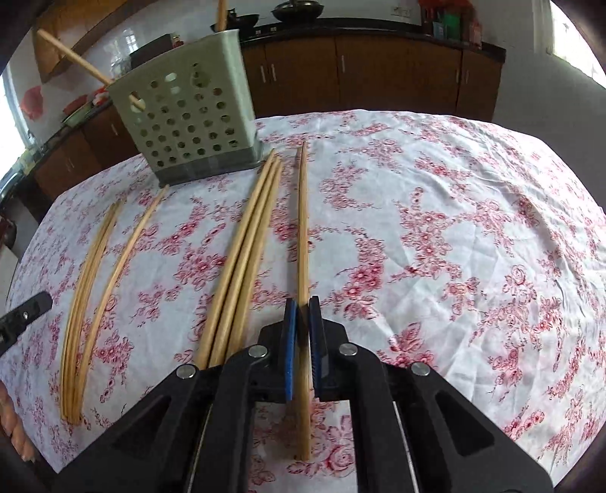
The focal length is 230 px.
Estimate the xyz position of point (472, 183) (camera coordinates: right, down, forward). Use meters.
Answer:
(0.170, -0.063, 0.182)

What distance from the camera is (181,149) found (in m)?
0.201

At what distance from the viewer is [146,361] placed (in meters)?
0.115

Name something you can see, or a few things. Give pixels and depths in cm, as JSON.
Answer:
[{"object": "single chopstick", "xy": [303, 228], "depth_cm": 16.4}]

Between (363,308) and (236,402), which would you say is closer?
(236,402)

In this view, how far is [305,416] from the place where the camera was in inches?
3.57

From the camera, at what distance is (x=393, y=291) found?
12.9 centimetres

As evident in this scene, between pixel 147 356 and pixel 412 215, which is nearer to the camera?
pixel 147 356

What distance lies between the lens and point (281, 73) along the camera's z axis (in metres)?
1.006

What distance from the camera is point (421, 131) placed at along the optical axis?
253 mm

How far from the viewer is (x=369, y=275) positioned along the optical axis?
0.138 m

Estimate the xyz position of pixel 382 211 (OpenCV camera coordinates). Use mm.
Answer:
(61, -27, 170)

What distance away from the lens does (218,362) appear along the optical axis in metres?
0.109

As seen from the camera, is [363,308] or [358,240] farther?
[358,240]

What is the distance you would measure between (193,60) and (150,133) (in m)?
0.089

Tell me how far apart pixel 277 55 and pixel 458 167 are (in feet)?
3.930

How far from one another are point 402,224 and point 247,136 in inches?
6.24

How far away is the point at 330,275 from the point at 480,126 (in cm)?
37.5
